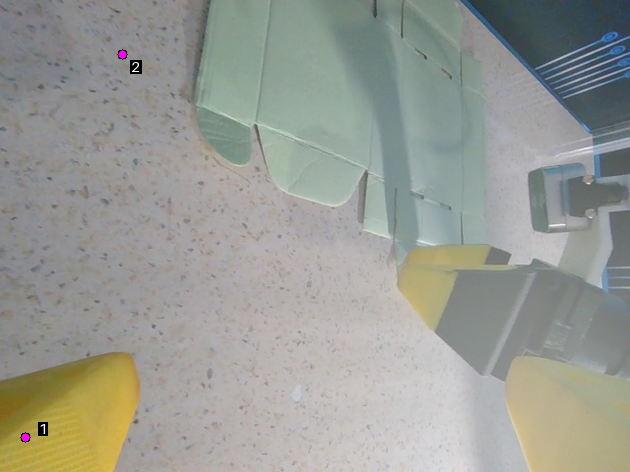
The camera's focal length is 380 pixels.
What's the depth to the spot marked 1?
6 centimetres.
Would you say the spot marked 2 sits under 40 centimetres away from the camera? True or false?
True.
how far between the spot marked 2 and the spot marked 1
19 centimetres.
